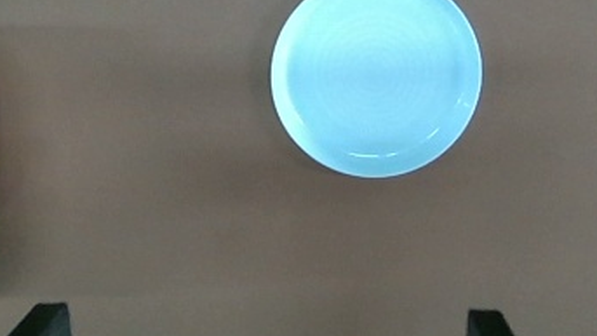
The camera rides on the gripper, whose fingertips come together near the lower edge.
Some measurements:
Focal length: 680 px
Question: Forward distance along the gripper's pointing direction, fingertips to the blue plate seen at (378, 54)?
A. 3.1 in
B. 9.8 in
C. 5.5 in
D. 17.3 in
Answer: D

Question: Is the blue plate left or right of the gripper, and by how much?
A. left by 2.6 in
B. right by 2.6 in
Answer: B

